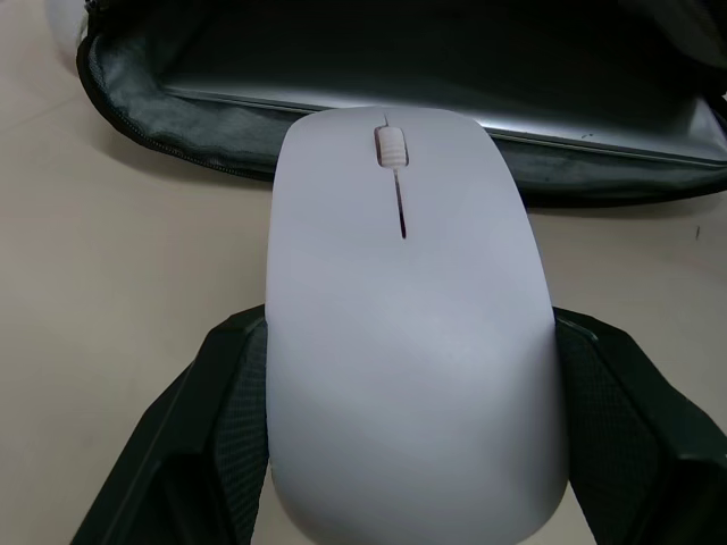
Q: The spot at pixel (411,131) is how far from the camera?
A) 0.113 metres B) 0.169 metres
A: A
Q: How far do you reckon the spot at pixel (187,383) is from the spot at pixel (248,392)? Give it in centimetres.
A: 0.9 centimetres
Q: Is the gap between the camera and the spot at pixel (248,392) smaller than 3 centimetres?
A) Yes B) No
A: B
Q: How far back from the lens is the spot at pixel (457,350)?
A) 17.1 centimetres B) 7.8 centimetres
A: B
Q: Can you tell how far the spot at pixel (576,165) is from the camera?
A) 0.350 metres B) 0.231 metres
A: B
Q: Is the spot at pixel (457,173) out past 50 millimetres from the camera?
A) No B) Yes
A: B
